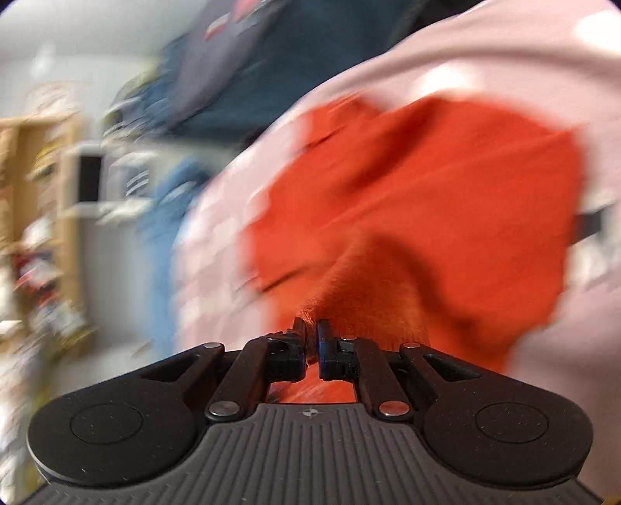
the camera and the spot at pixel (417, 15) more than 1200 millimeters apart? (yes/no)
no
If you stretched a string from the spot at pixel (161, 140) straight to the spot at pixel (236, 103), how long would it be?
It's about 634 millimeters.
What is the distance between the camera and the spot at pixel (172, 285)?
I'd say 901 millimeters.
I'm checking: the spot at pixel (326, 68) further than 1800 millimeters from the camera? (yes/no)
no
